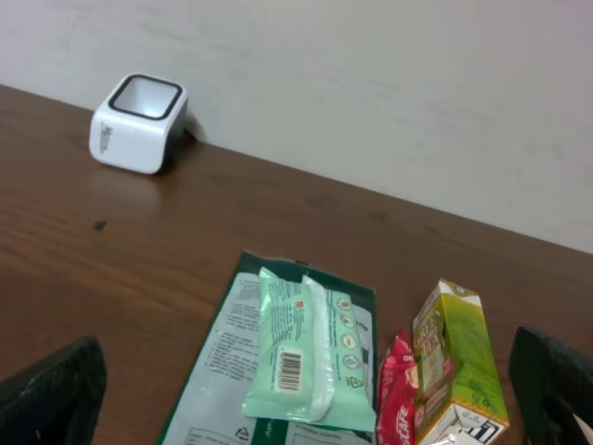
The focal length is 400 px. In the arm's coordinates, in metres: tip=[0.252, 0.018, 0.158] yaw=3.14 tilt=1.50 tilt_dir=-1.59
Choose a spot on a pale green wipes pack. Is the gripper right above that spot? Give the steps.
Pale green wipes pack: at (308, 383)
Spot straight below the gripper: below the picture
Gap right in the picture ≈ 0.036 m
Gap up in the picture ≈ 0.107 m
Picture right, in the arm's axes = (cos(yaw), sin(yaw)) = (cos(3.14), sin(3.14)) = (-1.000, 0.002)
Picture up, in the arm's axes = (-sin(yaw), cos(yaw)) = (-0.002, -1.000)
Move = gap right × picture right + gap up × picture up = 0.036 × (-1.000, 0.002) + 0.107 × (-0.002, -1.000) = (-0.036, -0.107) m
Goal = tip + move = (0.252, 0.018) + (-0.036, -0.107) = (0.216, -0.089) m
Length of the move = √((-0.036)² + (-0.107)²) = 0.113 m
Lined up (within 0.02 m)? 0.113 ≥ 0.02, so no
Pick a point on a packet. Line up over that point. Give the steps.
Packet: at (398, 382)
Spot straight below the gripper: below the picture
Gap right in the picture ≈ 0.111 m
Gap up in the picture ≈ 0.138 m
Picture right, in the arm's axes = (cos(yaw), sin(yaw)) = (cos(3.14), sin(3.14)) = (-1.000, 0.002)
Picture up, in the arm's axes = (-sin(yaw), cos(yaw)) = (-0.002, -1.000)
Move = gap right × picture right + gap up × picture up = 0.111 × (-1.000, 0.002) + 0.138 × (-0.002, -1.000) = (-0.111, -0.138) m
Goal = tip + move = (0.252, 0.018) + (-0.111, -0.138) = (0.141, -0.120) m
Length of the move = √((-0.111)² + (-0.138)²) = 0.177 m
Lined up before the move (within 0.02 m)? 0.177 ≥ 0.02, so no
